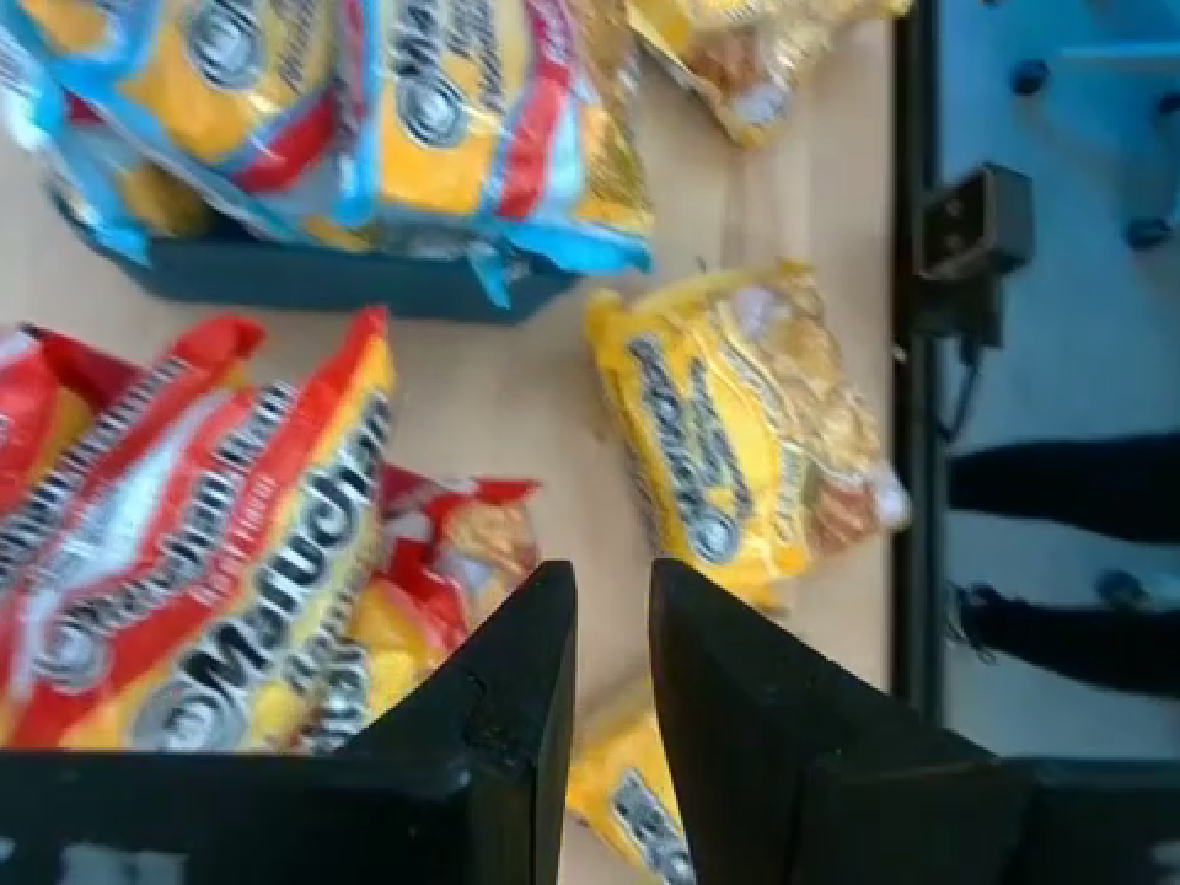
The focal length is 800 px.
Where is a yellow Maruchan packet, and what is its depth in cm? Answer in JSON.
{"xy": [768, 487], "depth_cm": 32.3}
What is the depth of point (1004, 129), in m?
1.597
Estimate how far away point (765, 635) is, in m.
0.080
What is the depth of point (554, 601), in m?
0.090
